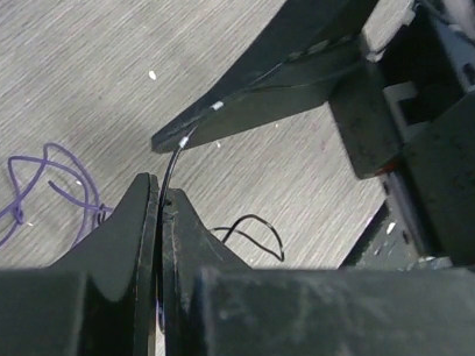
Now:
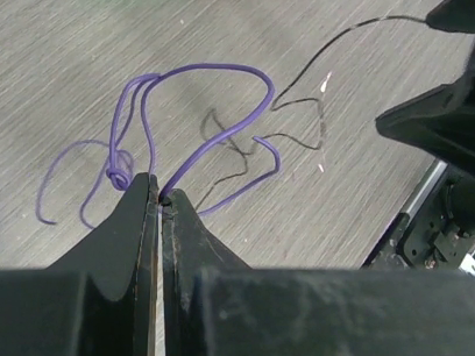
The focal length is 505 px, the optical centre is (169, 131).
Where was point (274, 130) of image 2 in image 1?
out of view
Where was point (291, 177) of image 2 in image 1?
hidden
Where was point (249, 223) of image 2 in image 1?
hidden
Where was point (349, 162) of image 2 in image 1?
hidden
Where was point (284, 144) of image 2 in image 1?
hidden
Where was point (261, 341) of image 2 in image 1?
on the gripper
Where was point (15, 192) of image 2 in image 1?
out of view
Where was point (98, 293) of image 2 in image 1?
on the gripper
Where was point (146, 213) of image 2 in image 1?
on the gripper
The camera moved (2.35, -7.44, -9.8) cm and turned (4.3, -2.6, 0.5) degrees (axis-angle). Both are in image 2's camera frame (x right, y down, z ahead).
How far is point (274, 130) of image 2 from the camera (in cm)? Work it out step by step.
In image 1: out of view, so can't triangulate
Depth ≈ 47.8 cm
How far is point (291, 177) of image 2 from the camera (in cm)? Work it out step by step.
In image 1: hidden, so can't triangulate
Depth ≈ 47.6 cm
